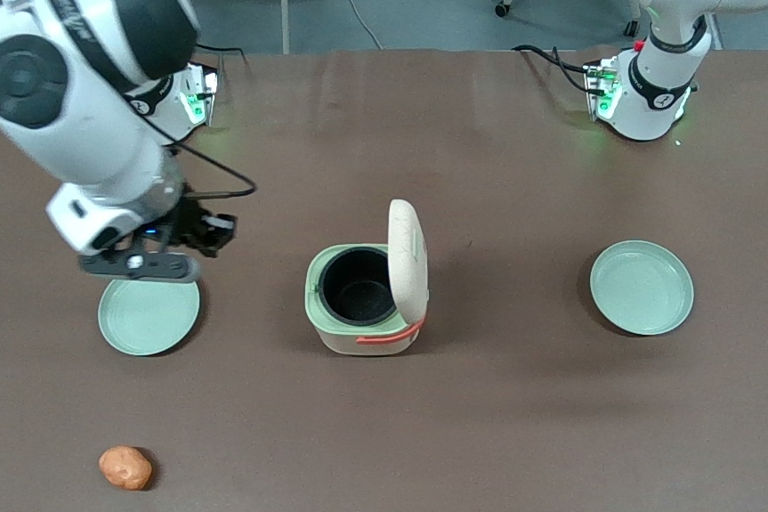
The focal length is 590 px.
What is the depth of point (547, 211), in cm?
121.9
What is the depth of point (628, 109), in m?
1.228
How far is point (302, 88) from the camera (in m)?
1.353
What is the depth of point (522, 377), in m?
1.095
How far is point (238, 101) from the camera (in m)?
1.337
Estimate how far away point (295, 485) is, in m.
1.039
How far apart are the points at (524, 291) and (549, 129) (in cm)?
39.9
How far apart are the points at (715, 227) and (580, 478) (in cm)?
60.1
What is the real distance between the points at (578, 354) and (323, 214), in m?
0.586
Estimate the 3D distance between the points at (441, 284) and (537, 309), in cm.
19.4
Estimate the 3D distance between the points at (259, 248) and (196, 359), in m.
0.255
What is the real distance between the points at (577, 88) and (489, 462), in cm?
86.1
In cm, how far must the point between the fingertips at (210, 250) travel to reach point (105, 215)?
23.0
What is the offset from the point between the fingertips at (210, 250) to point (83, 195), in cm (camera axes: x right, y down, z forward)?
-3.7, -2.1, -24.8
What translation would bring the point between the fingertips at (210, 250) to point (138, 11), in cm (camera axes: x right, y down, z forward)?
3.8, -16.0, -30.3
